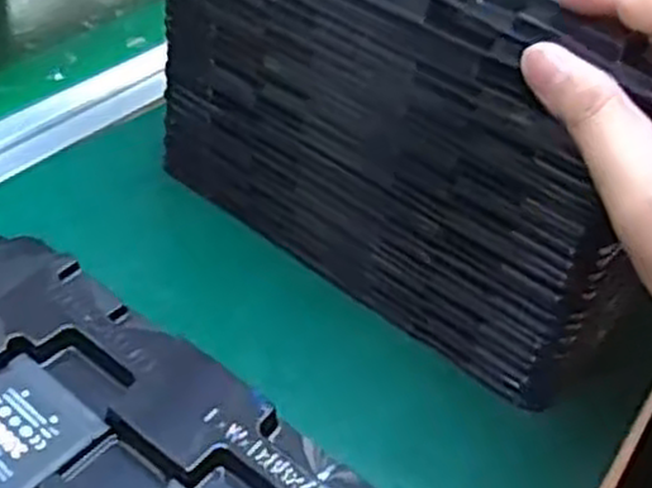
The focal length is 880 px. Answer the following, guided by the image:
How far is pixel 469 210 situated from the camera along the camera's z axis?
1.122ft

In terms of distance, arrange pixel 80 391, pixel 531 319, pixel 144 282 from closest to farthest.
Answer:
pixel 80 391
pixel 531 319
pixel 144 282

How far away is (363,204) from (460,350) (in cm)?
7.4

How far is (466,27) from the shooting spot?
0.996 ft

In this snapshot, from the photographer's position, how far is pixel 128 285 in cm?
39.8

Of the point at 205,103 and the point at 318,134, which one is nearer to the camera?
the point at 318,134

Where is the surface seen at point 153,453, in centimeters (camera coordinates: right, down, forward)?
(-5.6, 6.8, 29.0)

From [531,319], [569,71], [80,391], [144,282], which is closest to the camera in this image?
[569,71]

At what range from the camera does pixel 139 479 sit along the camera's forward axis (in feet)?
0.930

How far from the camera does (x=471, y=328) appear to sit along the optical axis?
0.372 meters

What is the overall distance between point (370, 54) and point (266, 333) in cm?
12.9

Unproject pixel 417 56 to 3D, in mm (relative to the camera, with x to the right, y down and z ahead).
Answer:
(33, -69, 319)

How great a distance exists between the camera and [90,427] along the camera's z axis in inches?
11.61

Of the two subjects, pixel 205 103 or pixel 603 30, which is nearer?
pixel 603 30

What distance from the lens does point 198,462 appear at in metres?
0.289

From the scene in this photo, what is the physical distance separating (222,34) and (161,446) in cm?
18.3

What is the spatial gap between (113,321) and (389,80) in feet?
0.452

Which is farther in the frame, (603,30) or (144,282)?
(144,282)

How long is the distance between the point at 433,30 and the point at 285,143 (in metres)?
0.100

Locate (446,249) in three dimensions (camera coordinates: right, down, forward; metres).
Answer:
(0.048, 0.002, 0.359)

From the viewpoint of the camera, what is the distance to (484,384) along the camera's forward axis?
1.244 feet

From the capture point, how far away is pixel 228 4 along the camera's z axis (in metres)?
0.369
